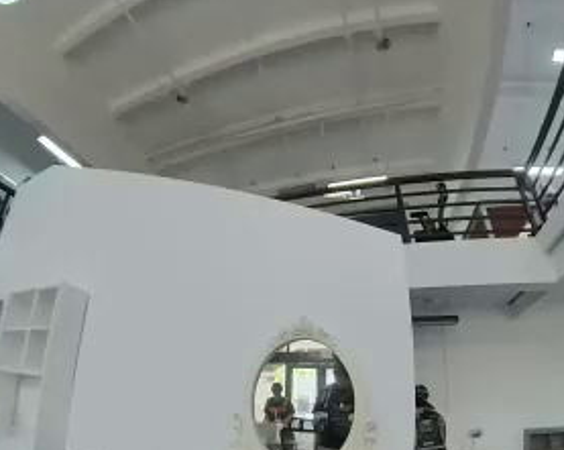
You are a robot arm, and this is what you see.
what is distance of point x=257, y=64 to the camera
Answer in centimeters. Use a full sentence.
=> In this image, the depth of point x=257, y=64 is roughly 467.3cm.
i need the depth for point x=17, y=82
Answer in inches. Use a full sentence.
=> Point x=17, y=82 sits 129.6in from the camera.
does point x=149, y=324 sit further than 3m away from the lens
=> no
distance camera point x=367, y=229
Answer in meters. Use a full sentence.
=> The camera is separated from point x=367, y=229 by 1.580m.
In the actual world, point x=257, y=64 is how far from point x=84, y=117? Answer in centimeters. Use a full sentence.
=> Point x=84, y=117 lies at a distance from point x=257, y=64 of about 276.8cm.
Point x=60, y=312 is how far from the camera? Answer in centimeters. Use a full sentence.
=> From the lens, point x=60, y=312 is about 155.3cm away.
